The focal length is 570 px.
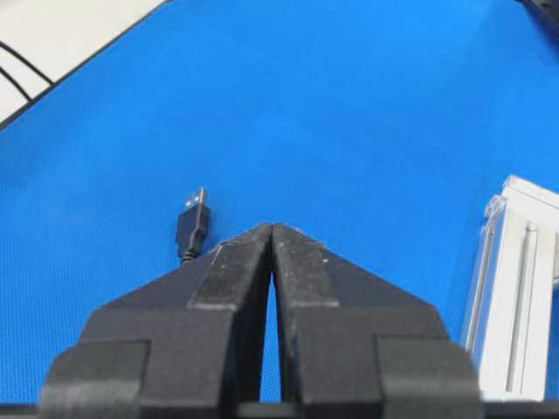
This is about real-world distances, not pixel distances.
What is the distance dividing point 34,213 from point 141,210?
5.1 centimetres

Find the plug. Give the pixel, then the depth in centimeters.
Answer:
[193,229], 27.3 centimeters

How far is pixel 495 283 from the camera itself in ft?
0.881

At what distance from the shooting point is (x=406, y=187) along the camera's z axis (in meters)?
0.339

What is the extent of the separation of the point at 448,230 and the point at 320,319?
26.1 cm

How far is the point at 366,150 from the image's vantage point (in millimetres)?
354

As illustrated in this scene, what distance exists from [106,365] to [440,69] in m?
0.415

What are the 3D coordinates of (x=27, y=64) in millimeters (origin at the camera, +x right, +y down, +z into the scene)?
(-154, -95, 351)

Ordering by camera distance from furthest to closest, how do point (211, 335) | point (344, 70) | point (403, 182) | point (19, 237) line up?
point (344, 70) > point (403, 182) > point (19, 237) > point (211, 335)

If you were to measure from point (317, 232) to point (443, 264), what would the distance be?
0.229ft

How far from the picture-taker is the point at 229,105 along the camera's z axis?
35.7cm

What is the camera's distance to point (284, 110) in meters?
0.364

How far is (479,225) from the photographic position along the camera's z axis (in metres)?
0.330

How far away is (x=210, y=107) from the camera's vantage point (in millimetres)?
352

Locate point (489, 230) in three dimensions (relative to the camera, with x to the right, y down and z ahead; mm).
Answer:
(118, 7, 314)

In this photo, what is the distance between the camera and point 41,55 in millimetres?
362

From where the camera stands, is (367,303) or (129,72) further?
(129,72)

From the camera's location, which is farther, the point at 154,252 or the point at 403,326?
the point at 154,252
